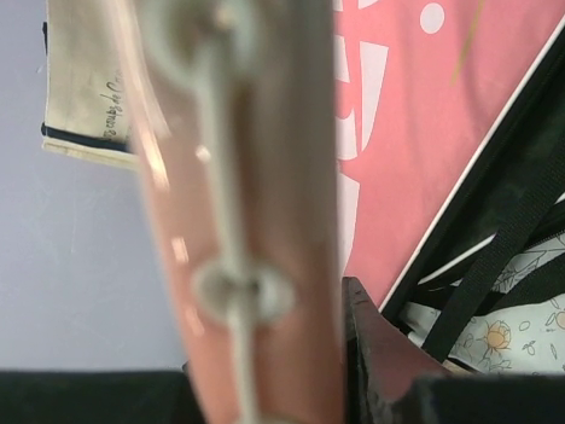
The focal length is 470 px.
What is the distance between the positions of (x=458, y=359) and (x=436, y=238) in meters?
0.08

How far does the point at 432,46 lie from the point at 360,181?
0.10 meters

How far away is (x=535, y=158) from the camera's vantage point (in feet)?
0.81

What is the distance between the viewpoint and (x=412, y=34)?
0.882ft

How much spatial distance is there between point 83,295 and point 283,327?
84.3cm

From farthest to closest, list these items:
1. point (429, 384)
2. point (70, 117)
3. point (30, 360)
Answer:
point (30, 360) → point (70, 117) → point (429, 384)

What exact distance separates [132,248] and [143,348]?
0.589 feet

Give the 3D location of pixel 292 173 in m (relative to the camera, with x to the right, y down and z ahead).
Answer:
(0.001, -0.004, 0.052)

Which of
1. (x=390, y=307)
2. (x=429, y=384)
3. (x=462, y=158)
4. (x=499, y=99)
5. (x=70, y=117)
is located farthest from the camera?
(x=70, y=117)

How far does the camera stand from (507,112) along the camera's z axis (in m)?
0.24

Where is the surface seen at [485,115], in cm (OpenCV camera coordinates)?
(10.9, -5.2, 24.6)

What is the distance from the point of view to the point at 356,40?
0.986ft

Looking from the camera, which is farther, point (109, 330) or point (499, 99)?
point (109, 330)

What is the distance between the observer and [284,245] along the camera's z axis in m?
0.06

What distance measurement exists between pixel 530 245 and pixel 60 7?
0.54 m

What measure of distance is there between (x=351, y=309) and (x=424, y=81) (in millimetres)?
198

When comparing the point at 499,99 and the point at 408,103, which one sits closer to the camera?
the point at 499,99

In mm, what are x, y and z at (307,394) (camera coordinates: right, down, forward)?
(3, 24, 61)

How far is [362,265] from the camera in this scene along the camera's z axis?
0.34 metres

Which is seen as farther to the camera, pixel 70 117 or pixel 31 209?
pixel 31 209

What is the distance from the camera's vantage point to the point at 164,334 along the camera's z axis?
2.868ft

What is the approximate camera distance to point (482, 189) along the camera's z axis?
0.874ft

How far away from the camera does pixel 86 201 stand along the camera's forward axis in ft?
2.73
